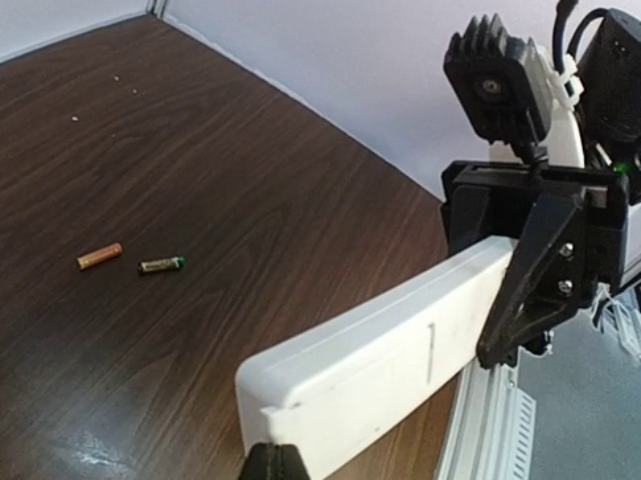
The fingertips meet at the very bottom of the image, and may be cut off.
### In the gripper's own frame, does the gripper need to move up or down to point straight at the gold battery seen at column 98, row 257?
Down

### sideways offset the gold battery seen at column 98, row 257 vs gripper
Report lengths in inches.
Left by 6.2 in

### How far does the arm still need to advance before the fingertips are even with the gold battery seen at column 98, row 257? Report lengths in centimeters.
Around 26.8 cm

